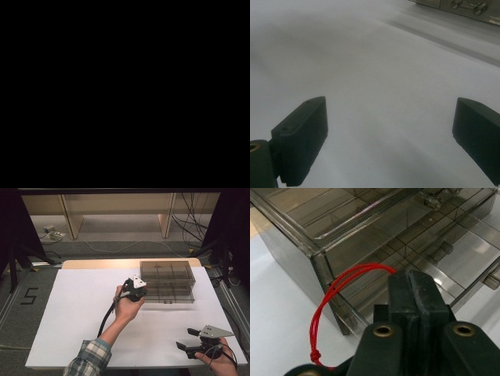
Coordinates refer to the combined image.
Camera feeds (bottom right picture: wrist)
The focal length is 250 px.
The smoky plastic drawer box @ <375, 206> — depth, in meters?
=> 0.165 meters
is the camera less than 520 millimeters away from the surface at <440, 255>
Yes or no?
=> yes
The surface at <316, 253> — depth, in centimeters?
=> 14.2 centimeters
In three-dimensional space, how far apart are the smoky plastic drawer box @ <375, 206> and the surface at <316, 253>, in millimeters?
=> 53 millimeters
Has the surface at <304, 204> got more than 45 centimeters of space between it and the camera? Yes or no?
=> no
